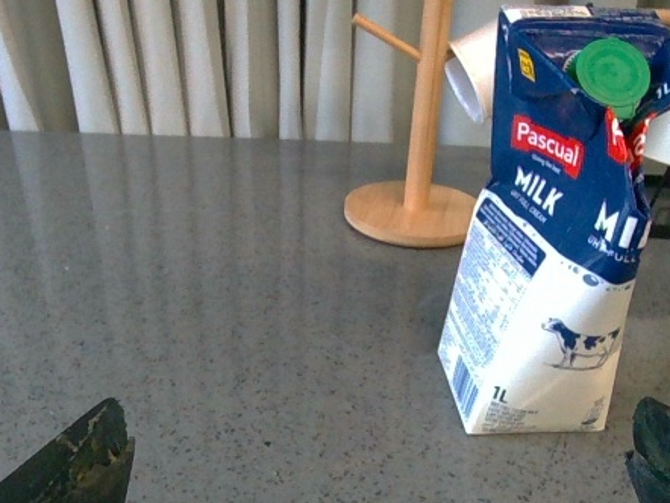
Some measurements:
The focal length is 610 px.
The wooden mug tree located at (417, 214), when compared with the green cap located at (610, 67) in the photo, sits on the left.
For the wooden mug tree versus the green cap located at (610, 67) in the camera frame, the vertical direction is down.
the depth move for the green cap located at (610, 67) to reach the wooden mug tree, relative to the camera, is farther
